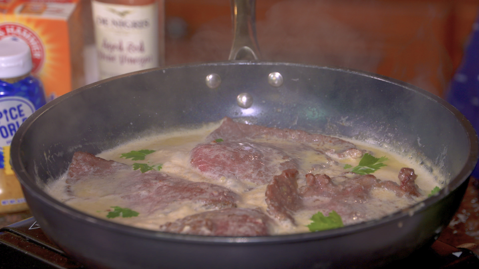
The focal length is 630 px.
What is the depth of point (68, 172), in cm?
39.7
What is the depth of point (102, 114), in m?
0.43
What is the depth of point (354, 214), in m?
0.35
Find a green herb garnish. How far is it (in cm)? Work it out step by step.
Position in the image: (368, 165)
Endpoints: (344, 168), (387, 158)
Size in pixels = sqrt((387 - 344)**2 + (168 - 158)**2) = 44 px
Actual size ~ 2.9 cm
Depth = focal length * actual size / size in pixels = 630 * 2.9 / 44 = 41.5 cm
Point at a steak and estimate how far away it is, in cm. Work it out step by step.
Position in the image: (142, 186)
Endpoints: (67, 173), (235, 202)
Size in pixels = sqrt((235 - 67)**2 + (202 - 173)**2) = 170 px
Actual size ~ 10.1 cm
Depth = focal length * actual size / size in pixels = 630 * 10.1 / 170 = 37.4 cm
